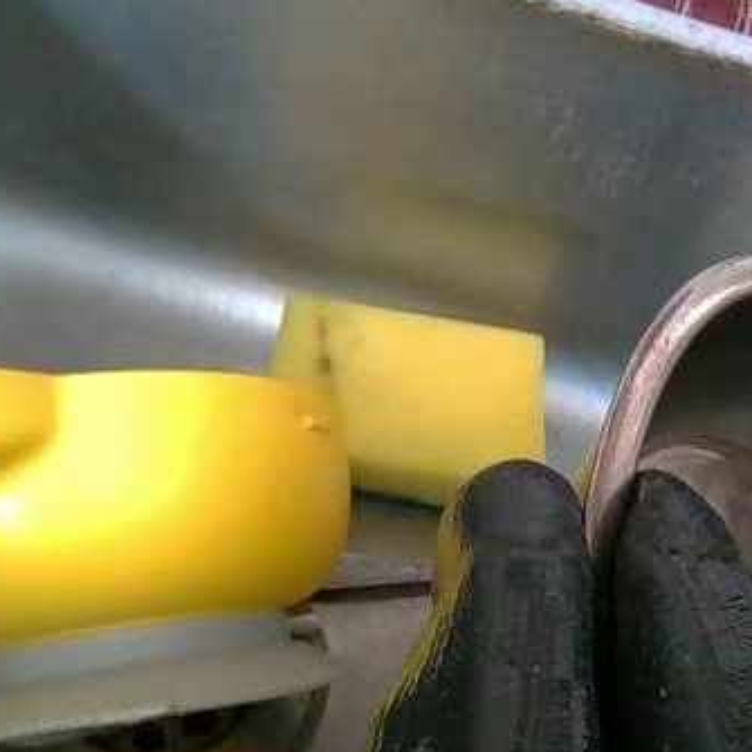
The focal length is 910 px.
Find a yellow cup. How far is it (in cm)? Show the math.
Position in the image: (39, 506)
Edge pixels: (70, 376), (70, 634)
Apparent span = 634 - 376 = 258 px
Actual span: about 5.0 cm
Distance from the camera = focal length * actual span / apparent span = 910 * 5.0 / 258 = 17.6 cm
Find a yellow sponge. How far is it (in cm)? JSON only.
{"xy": [436, 393], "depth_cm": 29.4}
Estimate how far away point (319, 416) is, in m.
0.208
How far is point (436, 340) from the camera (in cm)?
30.3
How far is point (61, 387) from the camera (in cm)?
16.8
